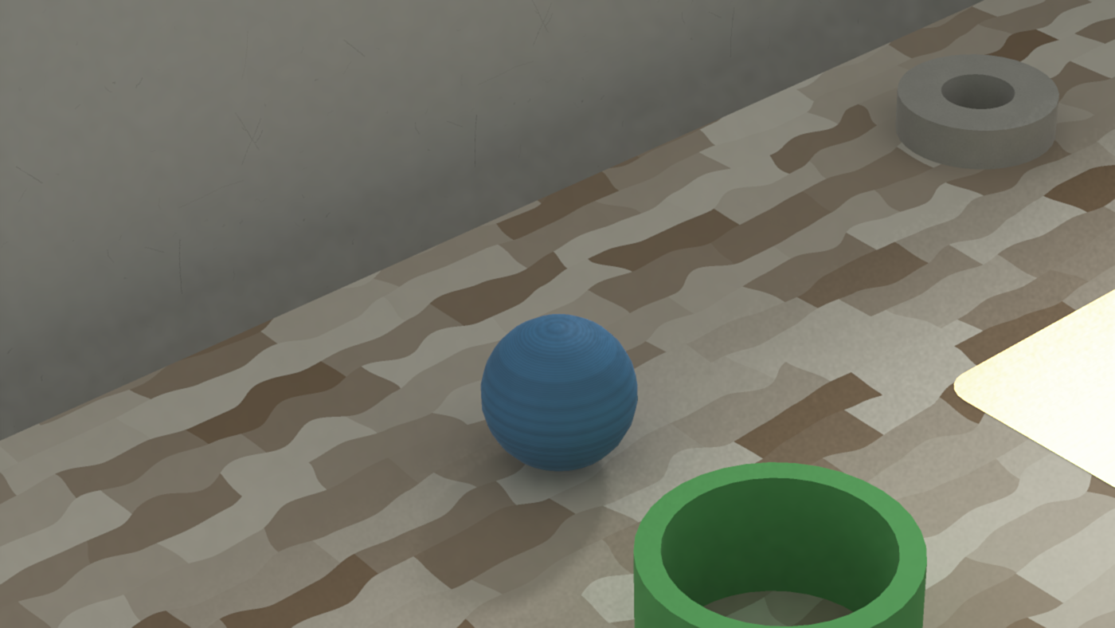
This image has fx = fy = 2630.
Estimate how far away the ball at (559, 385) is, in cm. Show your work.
Physical size: about 5.6 cm
Endpoints: (559, 314), (559, 471)
Size in the image = 471 - 314 = 157 px
Depth = focal length * physical size / size in the image = 2630 * 5.6 / 157 = 93.8 cm
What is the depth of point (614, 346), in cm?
93.6
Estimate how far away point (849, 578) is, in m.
0.879
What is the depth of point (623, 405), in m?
0.931
